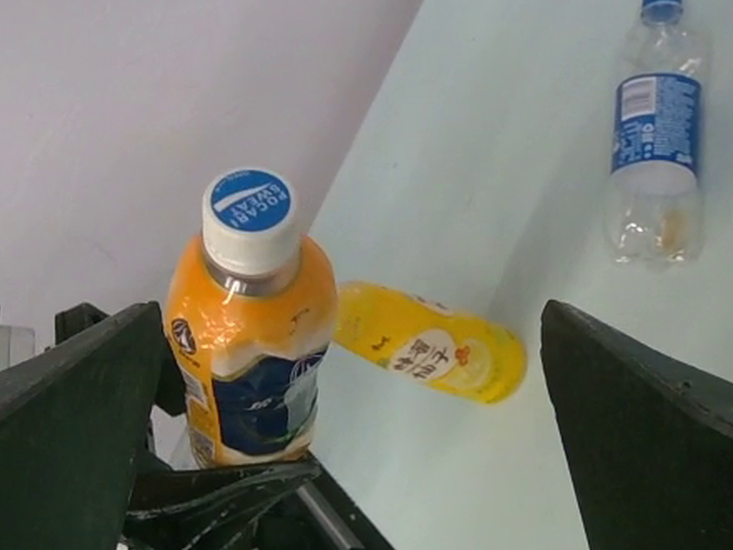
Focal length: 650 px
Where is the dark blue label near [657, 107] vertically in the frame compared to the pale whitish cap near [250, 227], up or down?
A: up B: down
A
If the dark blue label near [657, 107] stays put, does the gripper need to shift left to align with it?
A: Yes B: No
B
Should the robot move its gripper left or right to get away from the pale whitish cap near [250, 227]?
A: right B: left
A
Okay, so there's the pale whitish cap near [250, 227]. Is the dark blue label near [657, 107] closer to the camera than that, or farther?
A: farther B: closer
A
